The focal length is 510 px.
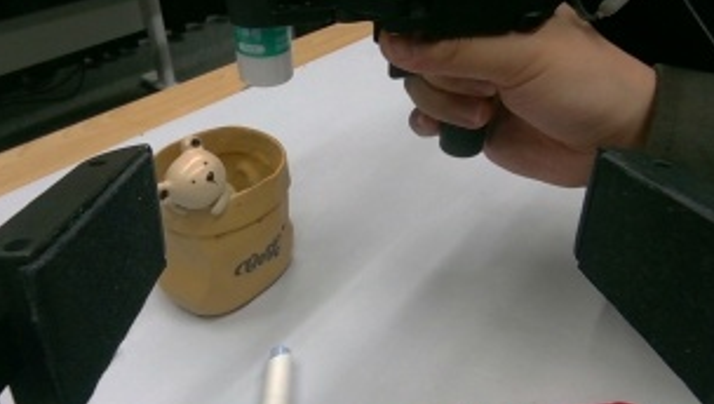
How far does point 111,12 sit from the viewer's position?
1689 millimetres

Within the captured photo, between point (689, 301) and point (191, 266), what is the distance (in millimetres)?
229

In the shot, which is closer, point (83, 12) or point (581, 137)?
point (581, 137)

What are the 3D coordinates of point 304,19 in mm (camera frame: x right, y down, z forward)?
(-21, -71, 198)

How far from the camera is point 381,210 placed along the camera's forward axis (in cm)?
36.3

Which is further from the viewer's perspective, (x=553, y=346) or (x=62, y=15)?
(x=62, y=15)

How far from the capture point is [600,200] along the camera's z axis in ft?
0.318

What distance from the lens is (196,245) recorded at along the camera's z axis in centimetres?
25.2

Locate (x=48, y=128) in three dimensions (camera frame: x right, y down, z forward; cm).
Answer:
(-109.9, -26.3, 175.3)

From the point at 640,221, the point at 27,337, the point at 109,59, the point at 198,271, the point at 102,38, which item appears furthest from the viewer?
the point at 109,59

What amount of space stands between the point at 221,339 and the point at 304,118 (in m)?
0.246

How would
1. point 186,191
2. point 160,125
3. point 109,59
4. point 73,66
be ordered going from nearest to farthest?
1. point 186,191
2. point 160,125
3. point 73,66
4. point 109,59

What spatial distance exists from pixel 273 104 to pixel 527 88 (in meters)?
0.308

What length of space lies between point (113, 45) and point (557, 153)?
2.340m

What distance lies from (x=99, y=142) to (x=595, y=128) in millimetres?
416

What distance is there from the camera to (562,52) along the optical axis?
0.699 feet

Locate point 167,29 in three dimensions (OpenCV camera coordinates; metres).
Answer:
(-0.892, -0.814, 2.347)

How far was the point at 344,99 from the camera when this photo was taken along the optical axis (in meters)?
0.495

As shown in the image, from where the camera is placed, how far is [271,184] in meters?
0.261

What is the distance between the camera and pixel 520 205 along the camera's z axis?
1.209ft

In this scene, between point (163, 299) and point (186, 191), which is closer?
point (186, 191)

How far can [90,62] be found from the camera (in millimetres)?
2119

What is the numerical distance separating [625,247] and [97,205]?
89mm
